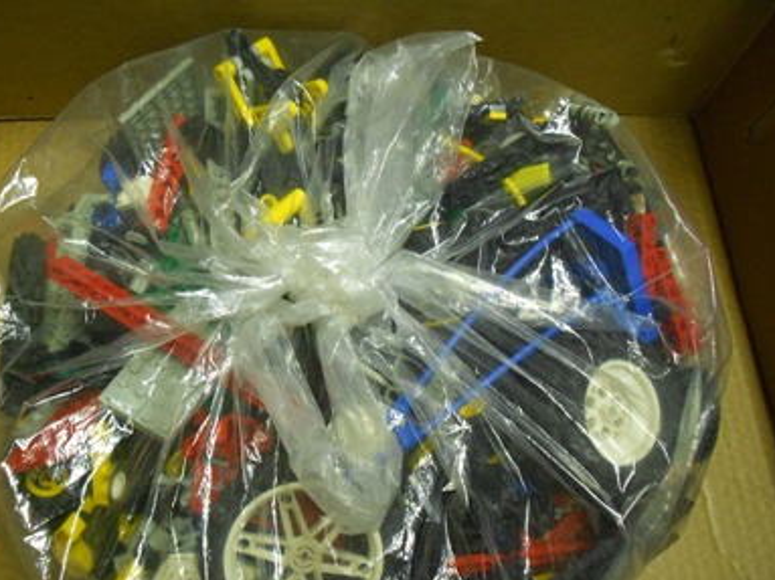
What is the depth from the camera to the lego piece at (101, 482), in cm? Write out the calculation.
Edges: (105, 459), (98, 507)
True span across the view ≈ 1.9 cm
Span in the image = sqrt((105 - 98)^2 + (507 - 459)^2) = 49 px
Focal length ≈ 680 px
Depth = focal length * true span / span in the image = 680 * 1.9 / 49 = 26.4 cm
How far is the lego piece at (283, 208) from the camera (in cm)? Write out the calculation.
Edges: (263, 210), (306, 202)
True span across the view ≈ 1.9 cm
Span in the image = sqrt((306 - 263)^2 + (210 - 202)^2) = 44 px
Depth = focal length * true span / span in the image = 680 * 1.9 / 44 = 29.4 cm
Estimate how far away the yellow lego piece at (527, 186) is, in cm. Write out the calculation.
Edges: (510, 194), (549, 163)
True span across the view ≈ 2.3 cm
Span in the image = sqrt((549 - 510)^2 + (194 - 163)^2) = 50 px
Depth = focal length * true span / span in the image = 680 * 2.3 / 50 = 31.3 cm
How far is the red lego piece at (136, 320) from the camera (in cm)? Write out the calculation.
Edges: (47, 258), (253, 391)
True span across the view ≈ 10.2 cm
Span in the image = sqrt((253 - 47)^2 + (391 - 258)^2) = 245 px
Depth = focal length * true span / span in the image = 680 * 10.2 / 245 = 28.3 cm
